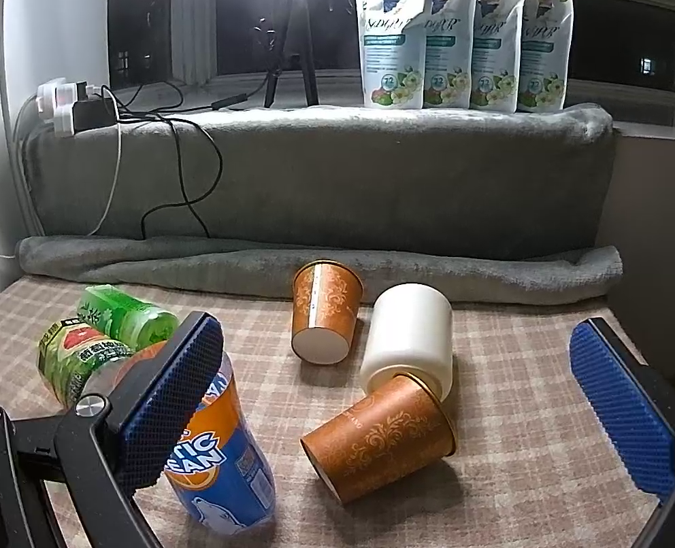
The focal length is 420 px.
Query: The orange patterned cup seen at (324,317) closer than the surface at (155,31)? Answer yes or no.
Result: Yes.
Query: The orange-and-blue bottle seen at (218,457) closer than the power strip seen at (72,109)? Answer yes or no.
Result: Yes.
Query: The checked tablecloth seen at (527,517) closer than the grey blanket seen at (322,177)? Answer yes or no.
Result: Yes.
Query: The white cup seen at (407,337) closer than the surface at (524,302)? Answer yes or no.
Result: Yes.
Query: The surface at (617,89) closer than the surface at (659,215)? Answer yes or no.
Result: No.
